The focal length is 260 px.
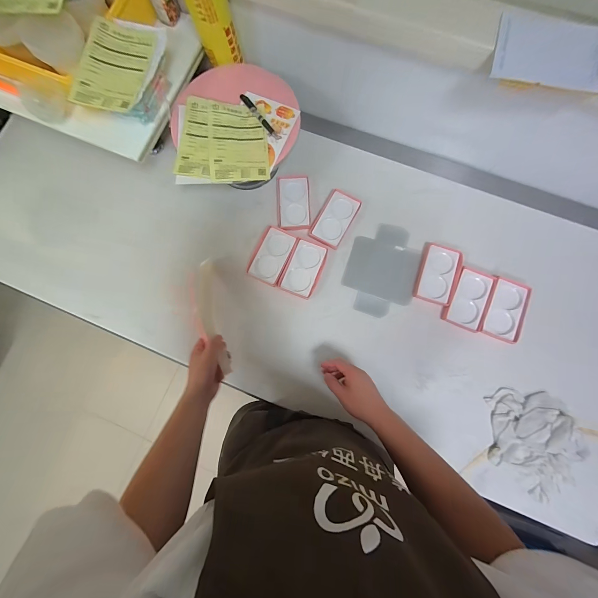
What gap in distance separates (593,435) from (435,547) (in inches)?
25.13

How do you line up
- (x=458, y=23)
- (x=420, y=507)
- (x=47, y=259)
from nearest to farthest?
(x=420, y=507) → (x=458, y=23) → (x=47, y=259)

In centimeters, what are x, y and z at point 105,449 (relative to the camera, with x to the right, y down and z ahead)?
(-132.9, 103.0, 180.6)

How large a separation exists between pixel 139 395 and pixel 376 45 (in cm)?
208.3

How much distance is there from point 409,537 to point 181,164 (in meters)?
0.72

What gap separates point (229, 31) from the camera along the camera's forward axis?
571 millimetres

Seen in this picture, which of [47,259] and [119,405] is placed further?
[119,405]

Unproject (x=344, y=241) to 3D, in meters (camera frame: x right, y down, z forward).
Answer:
(0.118, -0.150, 0.686)

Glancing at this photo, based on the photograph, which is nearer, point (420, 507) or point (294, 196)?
point (420, 507)

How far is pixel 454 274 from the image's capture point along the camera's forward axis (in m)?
0.65

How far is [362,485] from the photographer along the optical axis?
30.3 centimetres

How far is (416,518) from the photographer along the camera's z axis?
28.1 centimetres

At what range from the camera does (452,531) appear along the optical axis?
1.165 feet

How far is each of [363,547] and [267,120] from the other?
0.72 meters

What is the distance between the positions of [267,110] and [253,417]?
2.241 ft

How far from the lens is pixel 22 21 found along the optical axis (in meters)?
0.48

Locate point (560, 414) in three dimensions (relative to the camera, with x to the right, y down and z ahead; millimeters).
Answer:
(579, 256, 582)

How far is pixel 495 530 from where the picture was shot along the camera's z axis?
0.34 meters

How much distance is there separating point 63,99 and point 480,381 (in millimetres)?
1109

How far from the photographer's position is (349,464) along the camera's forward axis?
32.8 centimetres

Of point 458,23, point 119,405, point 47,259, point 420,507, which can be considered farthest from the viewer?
point 119,405

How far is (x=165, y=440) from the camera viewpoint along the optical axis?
1.373 feet

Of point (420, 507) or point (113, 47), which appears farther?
point (113, 47)
